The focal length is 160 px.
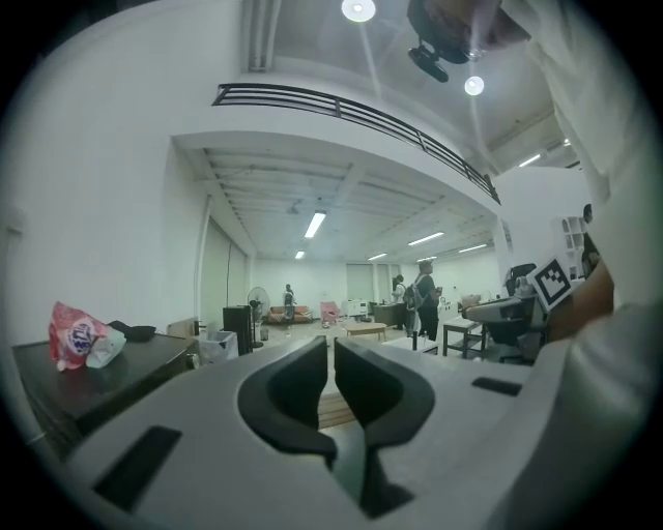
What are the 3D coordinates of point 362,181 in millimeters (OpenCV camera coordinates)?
(492, -1225, 2226)

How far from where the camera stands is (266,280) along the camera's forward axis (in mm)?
5776

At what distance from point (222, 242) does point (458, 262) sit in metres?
8.18

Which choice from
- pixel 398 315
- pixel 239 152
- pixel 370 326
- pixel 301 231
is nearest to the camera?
pixel 239 152

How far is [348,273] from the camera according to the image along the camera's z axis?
6550 millimetres

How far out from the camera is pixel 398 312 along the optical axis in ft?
15.40

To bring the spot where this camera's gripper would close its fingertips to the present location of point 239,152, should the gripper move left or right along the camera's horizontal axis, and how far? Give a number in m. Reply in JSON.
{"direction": "left", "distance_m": 1.089}

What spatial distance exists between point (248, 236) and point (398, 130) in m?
4.41

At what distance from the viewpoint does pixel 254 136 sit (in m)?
1.10

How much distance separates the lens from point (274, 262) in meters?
5.98

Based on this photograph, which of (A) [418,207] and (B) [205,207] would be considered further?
(A) [418,207]

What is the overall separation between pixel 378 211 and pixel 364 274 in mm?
3895

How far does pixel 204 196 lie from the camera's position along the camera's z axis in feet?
5.88

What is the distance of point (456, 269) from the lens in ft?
18.26

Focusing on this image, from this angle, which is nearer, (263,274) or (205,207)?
(205,207)

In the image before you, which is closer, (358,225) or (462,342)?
(462,342)

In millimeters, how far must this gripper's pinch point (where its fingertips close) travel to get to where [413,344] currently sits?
1555

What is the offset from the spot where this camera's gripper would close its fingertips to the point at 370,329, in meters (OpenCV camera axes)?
(0.912, 1.506, 3.234)

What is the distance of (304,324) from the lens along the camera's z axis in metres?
5.71

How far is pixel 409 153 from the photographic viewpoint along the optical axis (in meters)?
1.60

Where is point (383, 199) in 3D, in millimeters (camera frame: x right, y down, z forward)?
(1000, -1157, 2713)

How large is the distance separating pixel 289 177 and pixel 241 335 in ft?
8.98

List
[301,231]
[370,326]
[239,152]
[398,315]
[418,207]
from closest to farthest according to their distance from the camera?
[239,152] → [418,207] → [370,326] → [301,231] → [398,315]

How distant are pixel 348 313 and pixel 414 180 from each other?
5.43 meters

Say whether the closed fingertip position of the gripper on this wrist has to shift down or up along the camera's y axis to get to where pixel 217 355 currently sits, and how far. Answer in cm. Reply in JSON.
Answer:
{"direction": "down", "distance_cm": 95.8}

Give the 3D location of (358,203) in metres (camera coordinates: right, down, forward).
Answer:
(0.556, -1.116, 2.875)

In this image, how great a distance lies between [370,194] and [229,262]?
3.63 m
